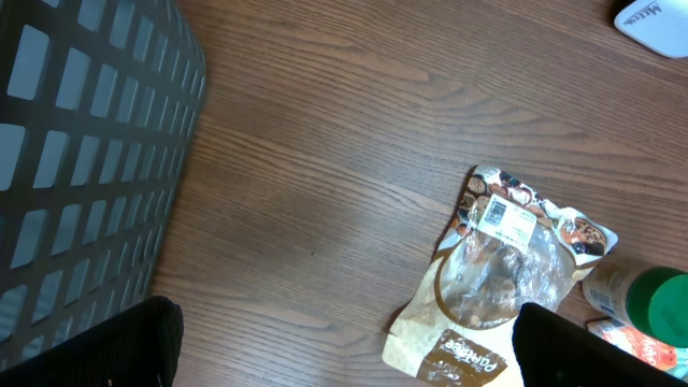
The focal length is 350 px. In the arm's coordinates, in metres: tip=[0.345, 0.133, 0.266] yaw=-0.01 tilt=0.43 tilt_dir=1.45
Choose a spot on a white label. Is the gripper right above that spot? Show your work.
White label: at (507, 221)
Where the gripper would land: (332, 218)
Gap right in the picture: about 0.173 m
Gap up in the picture: about 0.000 m
Picture right, in the arm's axes = (cos(yaw), sin(yaw)) = (cos(-0.01), sin(-0.01)) = (1.000, -0.010)
Picture up, in the arm's axes = (-sin(yaw), cos(yaw)) = (0.010, 1.000)
Move = gap right * picture right + gap up * picture up = 0.173 * (1.000, -0.010) + 0.000 * (0.010, 1.000) = (0.173, -0.002) m
Target = tip + move = (0.345, 0.133) + (0.173, -0.002) = (0.518, 0.131) m
Distance to move = sqrt(0.173^2 + (-0.002)^2) = 0.173 m
Lined up (within 0.02 m)? 0.173 >= 0.02, so no
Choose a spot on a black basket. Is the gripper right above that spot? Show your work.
Black basket: at (103, 60)
Where the gripper would land: (332, 218)
Gap right in the picture: about -0.118 m
Gap up in the picture: about 0.098 m
Picture right, in the arm's axes = (cos(yaw), sin(yaw)) = (cos(-0.01), sin(-0.01)) = (1.000, -0.010)
Picture up, in the arm's axes = (-sin(yaw), cos(yaw)) = (0.010, 1.000)
Move = gap right * picture right + gap up * picture up = -0.118 * (1.000, -0.010) + 0.098 * (0.010, 1.000) = (-0.117, 0.099) m
Target = tip + move = (0.345, 0.133) + (-0.117, 0.099) = (0.228, 0.232) m
Distance to move = sqrt((-0.117)^2 + 0.099^2) = 0.153 m
Lined up (within 0.02 m)? 0.153 >= 0.02, so no
